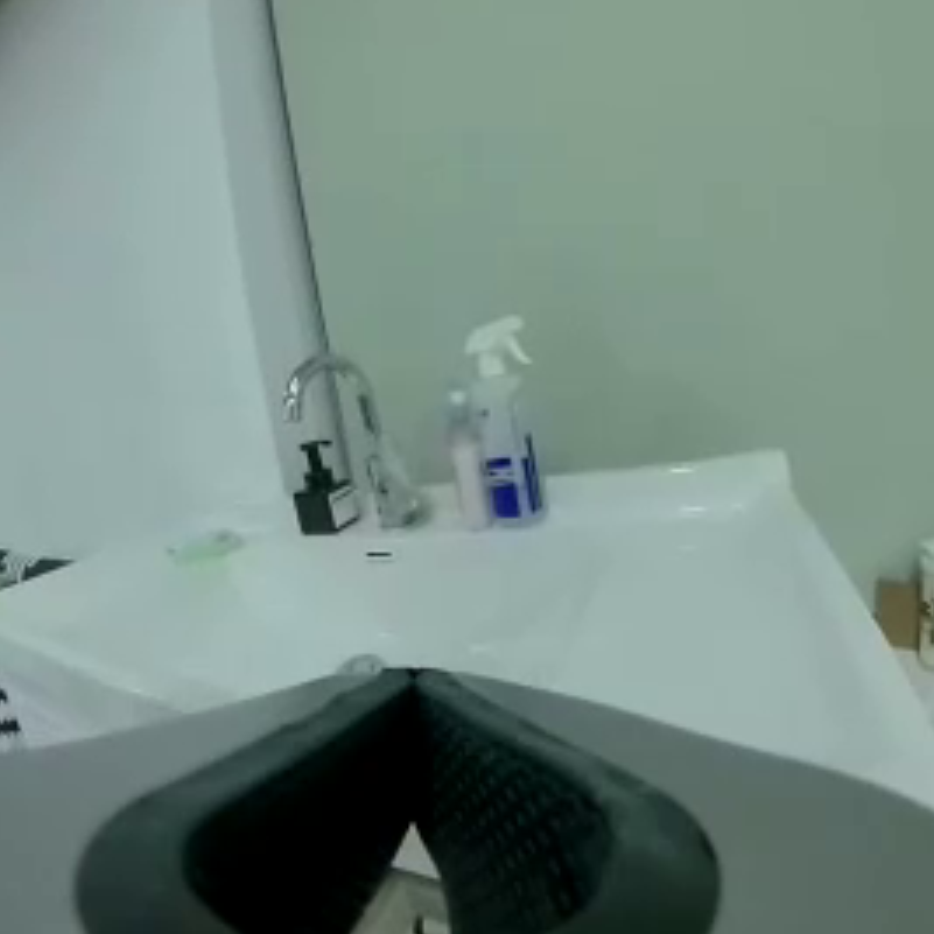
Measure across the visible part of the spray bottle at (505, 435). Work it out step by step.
True span ≈ 24.1 cm
Edge pixels: (492, 322), (515, 523)
Apparent span = sqrt((515 - 492)^2 + (523 - 322)^2) = 202 px
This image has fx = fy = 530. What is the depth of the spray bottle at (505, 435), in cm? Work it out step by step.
Distance = focal length * true span / apparent span = 530 * 24.1 / 202 = 63.2 cm
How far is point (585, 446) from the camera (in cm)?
86.1
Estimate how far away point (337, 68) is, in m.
0.95
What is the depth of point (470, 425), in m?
0.63
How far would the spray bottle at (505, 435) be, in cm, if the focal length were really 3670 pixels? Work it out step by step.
Distance = focal length * true span / apparent span = 3670 * 24.1 / 202 = 437.9 cm
